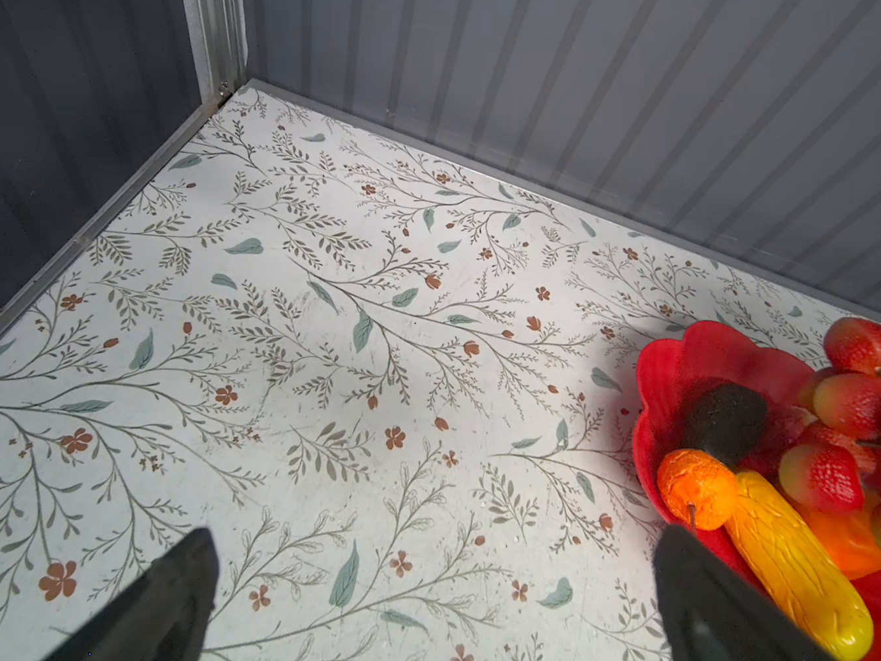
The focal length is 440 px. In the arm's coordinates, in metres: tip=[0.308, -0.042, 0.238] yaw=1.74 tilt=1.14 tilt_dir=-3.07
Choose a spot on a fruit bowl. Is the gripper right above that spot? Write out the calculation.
Fruit bowl: at (685, 369)
Where the gripper would land: (345, 630)
Error right in the picture ~ 0.285 m
Error up in the picture ~ 0.184 m
Picture right, in the arm's axes = (cos(yaw), sin(yaw)) = (cos(1.74), sin(1.74)) = (-0.168, 0.986)
Picture up, in the arm's axes = (-sin(yaw), cos(yaw)) = (-0.986, -0.168)
Move = error right * picture right + error up * picture up = 0.285 * (-0.168, 0.986) + 0.184 * (-0.986, -0.168) = (-0.229, 0.250) m
Goal = tip + move = (0.308, -0.042) + (-0.229, 0.250) = (0.079, 0.208) m
Distance to move = sqrt((-0.229)**2 + 0.250**2) = 0.339 m
Lined up (within 0.02 m)? 0.339 >= 0.02, so no
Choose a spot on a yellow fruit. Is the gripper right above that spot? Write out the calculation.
Yellow fruit: at (793, 566)
Where the gripper would land: (345, 630)
Error right in the picture ~ 0.301 m
Error up in the picture ~ 0.033 m
Picture right, in the arm's axes = (cos(yaw), sin(yaw)) = (cos(1.74), sin(1.74)) = (-0.168, 0.986)
Picture up, in the arm's axes = (-sin(yaw), cos(yaw)) = (-0.986, -0.168)
Move = error right * picture right + error up * picture up = 0.301 * (-0.168, 0.986) + 0.033 * (-0.986, -0.168) = (-0.083, 0.291) m
Goal = tip + move = (0.308, -0.042) + (-0.083, 0.291) = (0.225, 0.249) m
Distance to move = sqrt((-0.083)**2 + 0.291**2) = 0.303 m
Lined up (within 0.02 m)? 0.303 >= 0.02, so no
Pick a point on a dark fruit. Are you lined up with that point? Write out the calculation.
Dark fruit: at (724, 411)
Where the gripper would land: (345, 630)
Error right in the picture ~ 0.286 m
Error up in the picture ~ 0.135 m
Picture right, in the arm's axes = (cos(yaw), sin(yaw)) = (cos(1.74), sin(1.74)) = (-0.168, 0.986)
Picture up, in the arm's axes = (-sin(yaw), cos(yaw)) = (-0.986, -0.168)
Move = error right * picture right + error up * picture up = 0.286 * (-0.168, 0.986) + 0.135 * (-0.986, -0.168) = (-0.181, 0.259) m
Goal = tip + move = (0.308, -0.042) + (-0.181, 0.259) = (0.127, 0.217) m
Distance to move = sqrt((-0.181)**2 + 0.259**2) = 0.316 m
Lined up (within 0.02 m)? 0.316 >= 0.02, so no
